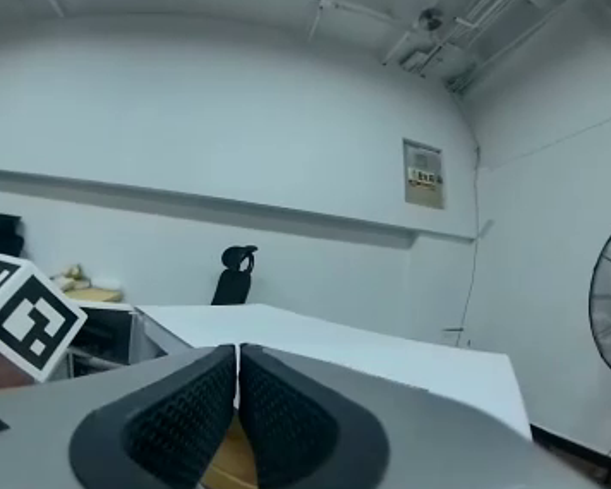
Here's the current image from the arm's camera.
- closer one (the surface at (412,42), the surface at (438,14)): the surface at (438,14)
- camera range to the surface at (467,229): 2.45 m
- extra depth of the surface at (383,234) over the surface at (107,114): 0.88 m
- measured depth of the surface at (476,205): 2.50 m
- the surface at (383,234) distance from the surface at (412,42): 1.79 m
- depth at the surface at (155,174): 1.51 m
